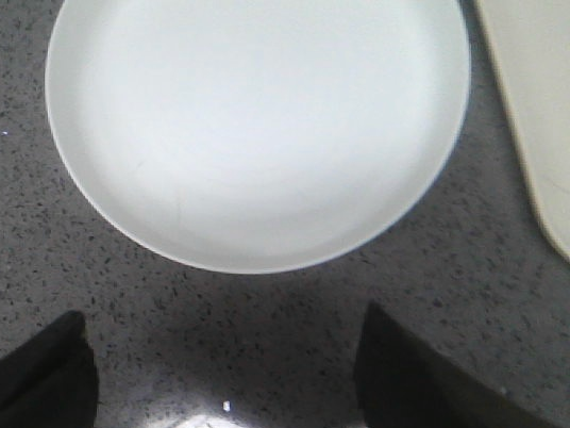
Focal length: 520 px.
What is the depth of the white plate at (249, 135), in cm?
22.3
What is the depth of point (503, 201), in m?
0.222
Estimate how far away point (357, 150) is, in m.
0.235
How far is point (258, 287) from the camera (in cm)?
22.9
